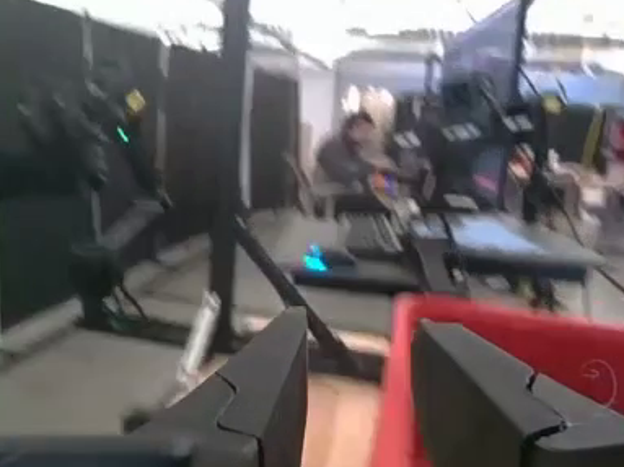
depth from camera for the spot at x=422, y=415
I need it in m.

0.095 m

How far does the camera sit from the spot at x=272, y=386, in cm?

7.0 cm

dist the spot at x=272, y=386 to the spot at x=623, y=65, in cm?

620.7 cm

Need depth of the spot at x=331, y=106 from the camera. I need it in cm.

501.9 cm

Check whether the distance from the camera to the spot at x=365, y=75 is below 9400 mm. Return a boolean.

true

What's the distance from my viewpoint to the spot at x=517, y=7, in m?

0.989 m

